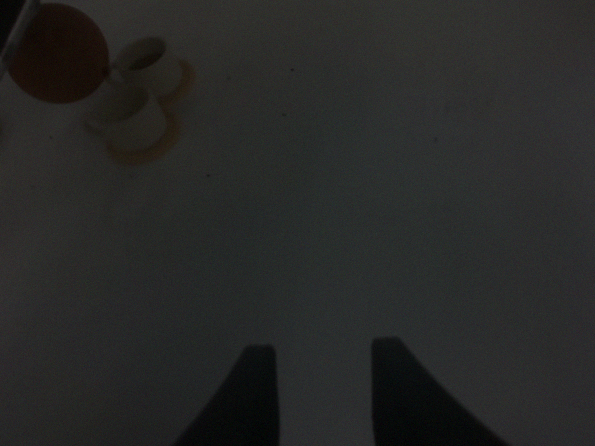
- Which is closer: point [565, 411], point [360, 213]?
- point [565, 411]
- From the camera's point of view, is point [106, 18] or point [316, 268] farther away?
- point [106, 18]
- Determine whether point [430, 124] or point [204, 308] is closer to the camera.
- point [204, 308]
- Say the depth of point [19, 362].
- 15.2 inches
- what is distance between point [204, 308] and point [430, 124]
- 8.9 inches
